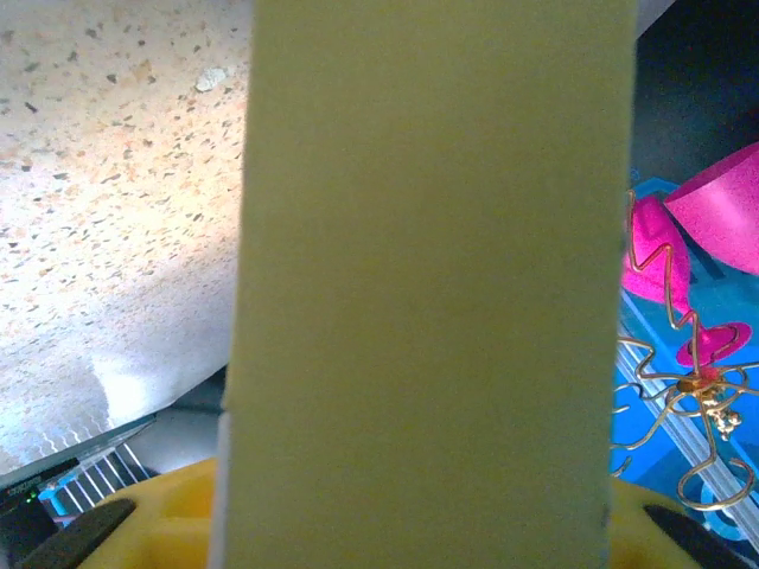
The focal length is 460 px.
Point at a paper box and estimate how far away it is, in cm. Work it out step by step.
Position in the image: (433, 296)
Endpoints: (238, 275), (619, 294)
Span in pixels = √((619 - 238)² + (294 - 275)²) = 381 px
True span ≈ 3.9 cm
Distance = focal length × true span / span in pixels = 460 × 3.9 / 381 = 4.7 cm
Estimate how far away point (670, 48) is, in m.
0.452
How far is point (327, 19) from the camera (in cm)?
4.8
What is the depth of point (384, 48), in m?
0.048
